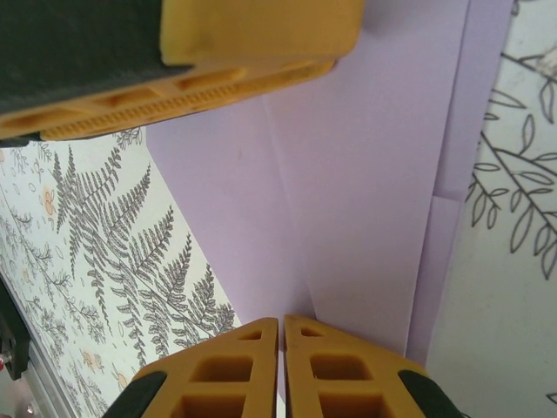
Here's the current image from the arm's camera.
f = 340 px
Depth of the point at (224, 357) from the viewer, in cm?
7.2 cm.
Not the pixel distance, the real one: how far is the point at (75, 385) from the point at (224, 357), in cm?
22.4 cm.
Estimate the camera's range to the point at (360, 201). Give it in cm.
7.7 cm.
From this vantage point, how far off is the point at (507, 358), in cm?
6.5 cm.
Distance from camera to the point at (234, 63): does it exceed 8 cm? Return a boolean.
False
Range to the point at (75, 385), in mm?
232 mm.
